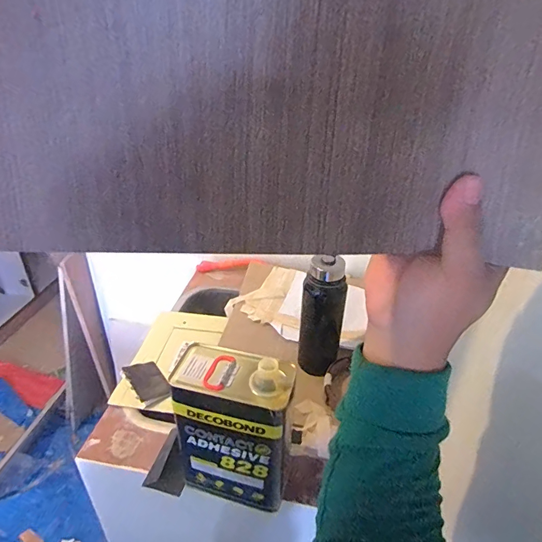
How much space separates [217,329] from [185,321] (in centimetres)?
8.3

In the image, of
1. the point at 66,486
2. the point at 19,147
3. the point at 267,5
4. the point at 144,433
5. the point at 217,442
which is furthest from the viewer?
the point at 66,486

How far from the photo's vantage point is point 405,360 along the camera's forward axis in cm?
28.0

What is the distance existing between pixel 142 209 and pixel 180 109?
64 mm

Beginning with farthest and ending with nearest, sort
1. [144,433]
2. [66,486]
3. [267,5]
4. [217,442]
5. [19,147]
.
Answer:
[66,486] → [144,433] → [217,442] → [19,147] → [267,5]

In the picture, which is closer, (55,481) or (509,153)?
(509,153)

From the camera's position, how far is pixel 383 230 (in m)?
0.269

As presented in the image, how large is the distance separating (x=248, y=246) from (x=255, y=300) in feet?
2.541

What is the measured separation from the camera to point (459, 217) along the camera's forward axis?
0.816 feet

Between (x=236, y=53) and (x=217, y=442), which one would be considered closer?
(x=236, y=53)

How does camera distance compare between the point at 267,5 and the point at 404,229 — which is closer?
the point at 267,5

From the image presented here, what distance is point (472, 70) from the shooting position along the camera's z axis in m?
0.229

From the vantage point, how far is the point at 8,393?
182.5cm

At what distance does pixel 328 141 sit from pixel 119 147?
125mm

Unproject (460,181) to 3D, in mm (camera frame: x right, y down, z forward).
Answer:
(117, -55, 250)

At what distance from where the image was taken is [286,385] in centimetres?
54.4

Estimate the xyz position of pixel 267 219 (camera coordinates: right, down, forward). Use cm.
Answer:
(-0.2, -3.3, 26.0)

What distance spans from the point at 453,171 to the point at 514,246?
2.43 inches

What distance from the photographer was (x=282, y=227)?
26.3cm

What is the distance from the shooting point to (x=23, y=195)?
0.810ft

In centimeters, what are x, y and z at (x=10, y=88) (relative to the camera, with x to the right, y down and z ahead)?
(-14.7, -10.3, 23.0)

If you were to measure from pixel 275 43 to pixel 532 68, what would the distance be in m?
0.145

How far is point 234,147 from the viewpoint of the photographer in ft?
0.804
